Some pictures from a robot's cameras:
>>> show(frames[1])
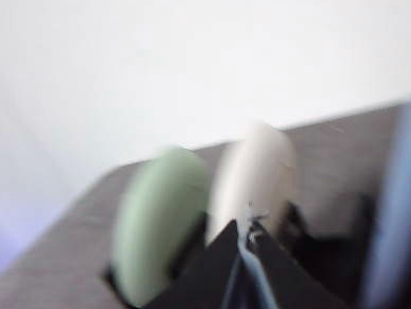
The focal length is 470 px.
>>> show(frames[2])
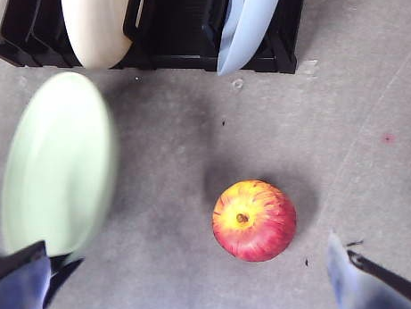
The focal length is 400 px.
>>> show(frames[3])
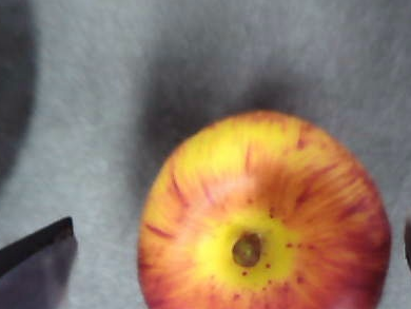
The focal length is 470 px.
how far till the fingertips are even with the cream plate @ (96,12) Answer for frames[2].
26cm
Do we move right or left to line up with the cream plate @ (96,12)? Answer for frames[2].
Left
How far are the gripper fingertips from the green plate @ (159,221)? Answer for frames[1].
43cm
